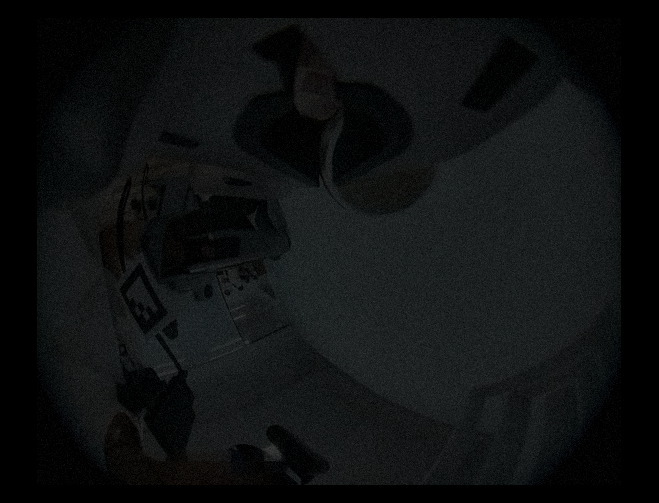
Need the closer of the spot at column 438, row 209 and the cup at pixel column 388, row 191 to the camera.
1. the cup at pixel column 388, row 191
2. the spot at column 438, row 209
1

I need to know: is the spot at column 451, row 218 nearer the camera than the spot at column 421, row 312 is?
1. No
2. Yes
2

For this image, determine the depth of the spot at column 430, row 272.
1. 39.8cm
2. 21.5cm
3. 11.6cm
1

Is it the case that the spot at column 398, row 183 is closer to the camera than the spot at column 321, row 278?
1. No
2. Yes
2

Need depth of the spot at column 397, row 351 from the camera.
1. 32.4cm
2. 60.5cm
2

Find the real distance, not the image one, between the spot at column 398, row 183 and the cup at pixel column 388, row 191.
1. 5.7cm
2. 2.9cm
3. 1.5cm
3

